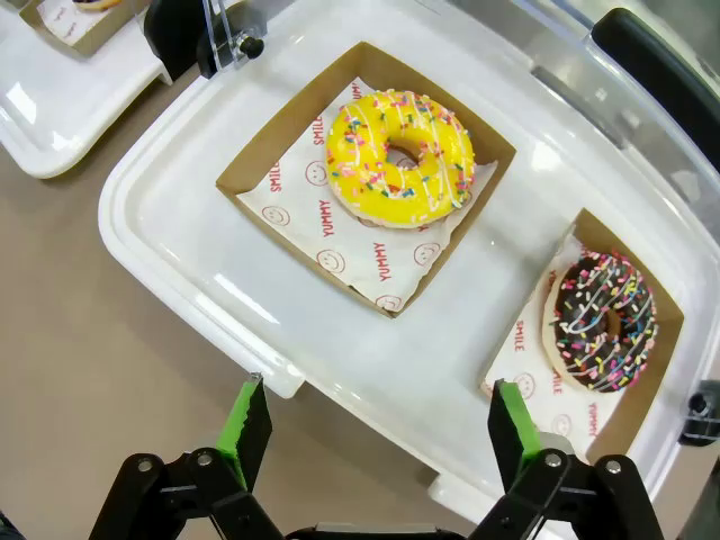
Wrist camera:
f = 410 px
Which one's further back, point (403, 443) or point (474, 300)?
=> point (474, 300)
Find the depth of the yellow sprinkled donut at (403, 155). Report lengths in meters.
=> around 0.257 metres
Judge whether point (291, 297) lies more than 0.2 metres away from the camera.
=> yep
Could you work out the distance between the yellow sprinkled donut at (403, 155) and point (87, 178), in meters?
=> around 0.229 metres
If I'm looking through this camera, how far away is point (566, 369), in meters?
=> around 0.234 metres
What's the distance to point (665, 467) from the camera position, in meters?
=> around 0.237 metres
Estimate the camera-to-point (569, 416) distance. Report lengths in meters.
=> around 0.254 metres
